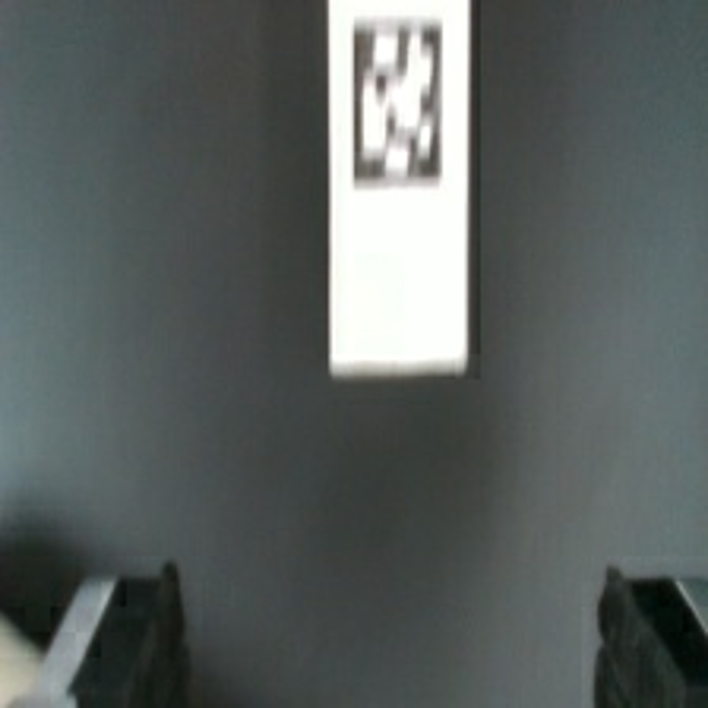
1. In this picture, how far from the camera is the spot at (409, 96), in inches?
about 4.3 in
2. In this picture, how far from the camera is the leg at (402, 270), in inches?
about 4.3 in
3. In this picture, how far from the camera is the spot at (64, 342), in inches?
about 5.4 in
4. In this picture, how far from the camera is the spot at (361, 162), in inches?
about 4.2 in
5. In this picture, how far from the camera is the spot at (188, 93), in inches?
about 5.4 in
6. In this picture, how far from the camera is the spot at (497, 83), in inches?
about 5.5 in
